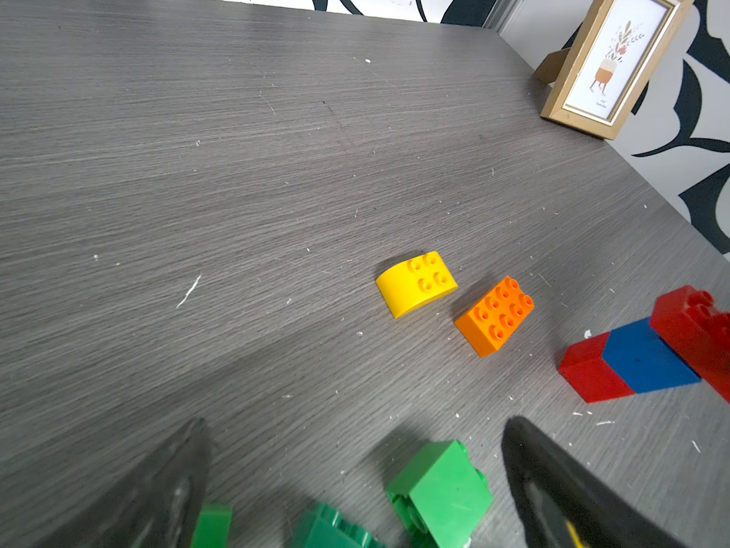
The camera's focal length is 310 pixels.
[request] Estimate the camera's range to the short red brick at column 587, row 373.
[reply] around 247 mm
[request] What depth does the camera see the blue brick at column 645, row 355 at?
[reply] around 212 mm
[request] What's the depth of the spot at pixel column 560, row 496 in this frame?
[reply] around 74 mm
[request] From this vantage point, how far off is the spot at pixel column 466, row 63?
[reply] around 514 mm
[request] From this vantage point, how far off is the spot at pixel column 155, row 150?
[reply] around 225 mm
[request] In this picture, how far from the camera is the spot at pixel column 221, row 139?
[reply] around 253 mm
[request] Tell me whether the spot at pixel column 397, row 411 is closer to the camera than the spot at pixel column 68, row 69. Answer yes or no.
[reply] yes
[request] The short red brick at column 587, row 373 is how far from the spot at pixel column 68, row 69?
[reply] around 470 mm
